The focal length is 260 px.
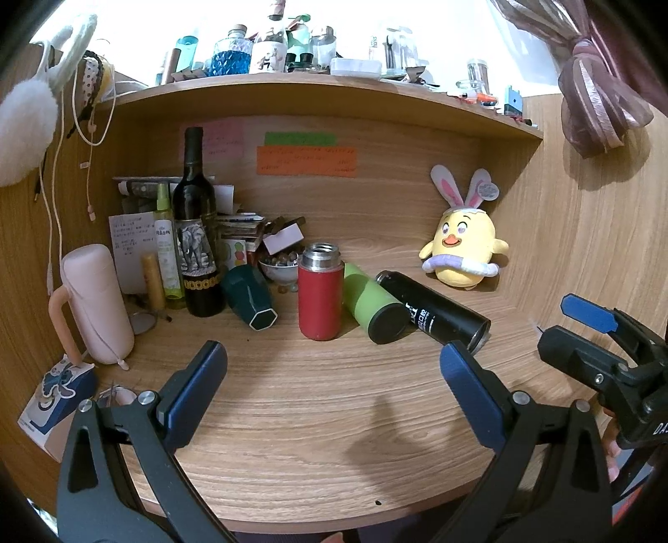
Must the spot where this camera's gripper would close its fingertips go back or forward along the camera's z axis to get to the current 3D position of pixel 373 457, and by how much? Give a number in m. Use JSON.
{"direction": "forward", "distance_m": 0.058}

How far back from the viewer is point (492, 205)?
514 mm

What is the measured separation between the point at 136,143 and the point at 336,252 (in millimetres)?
471

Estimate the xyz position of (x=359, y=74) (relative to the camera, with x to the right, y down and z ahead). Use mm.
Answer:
(32, -244, 252)

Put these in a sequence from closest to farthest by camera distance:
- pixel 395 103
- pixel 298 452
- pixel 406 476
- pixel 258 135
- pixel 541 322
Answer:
pixel 406 476
pixel 298 452
pixel 395 103
pixel 541 322
pixel 258 135

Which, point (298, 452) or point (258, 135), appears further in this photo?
point (258, 135)

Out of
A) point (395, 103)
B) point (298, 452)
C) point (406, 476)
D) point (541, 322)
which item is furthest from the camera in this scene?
point (541, 322)

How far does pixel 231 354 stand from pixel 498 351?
1.289 ft

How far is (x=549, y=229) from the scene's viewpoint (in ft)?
1.151

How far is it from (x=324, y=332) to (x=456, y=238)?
0.341 meters

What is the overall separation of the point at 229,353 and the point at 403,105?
0.451 meters

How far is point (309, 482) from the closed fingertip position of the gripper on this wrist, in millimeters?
150

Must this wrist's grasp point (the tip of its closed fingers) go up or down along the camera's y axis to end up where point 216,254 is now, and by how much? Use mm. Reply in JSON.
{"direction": "up", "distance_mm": 60}

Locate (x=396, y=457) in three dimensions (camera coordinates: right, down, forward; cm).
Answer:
(5.8, 17.4, 18.6)

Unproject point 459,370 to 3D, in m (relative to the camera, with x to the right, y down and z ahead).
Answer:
(0.051, 0.041, 0.089)

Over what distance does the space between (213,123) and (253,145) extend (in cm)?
10.8

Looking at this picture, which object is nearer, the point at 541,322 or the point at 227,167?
the point at 541,322

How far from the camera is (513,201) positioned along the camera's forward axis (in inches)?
17.37

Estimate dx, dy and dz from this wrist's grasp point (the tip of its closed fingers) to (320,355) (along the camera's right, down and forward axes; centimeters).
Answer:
(-1.7, 7.8, 19.6)

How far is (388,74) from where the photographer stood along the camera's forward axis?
0.980ft

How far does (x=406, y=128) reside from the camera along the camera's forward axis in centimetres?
50.0

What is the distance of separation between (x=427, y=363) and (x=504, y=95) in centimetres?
53.7

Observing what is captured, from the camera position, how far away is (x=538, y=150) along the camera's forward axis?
1.122 ft

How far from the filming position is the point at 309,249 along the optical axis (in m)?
0.337

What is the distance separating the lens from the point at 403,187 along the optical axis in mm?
557

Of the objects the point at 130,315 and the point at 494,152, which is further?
the point at 494,152

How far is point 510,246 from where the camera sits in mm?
466
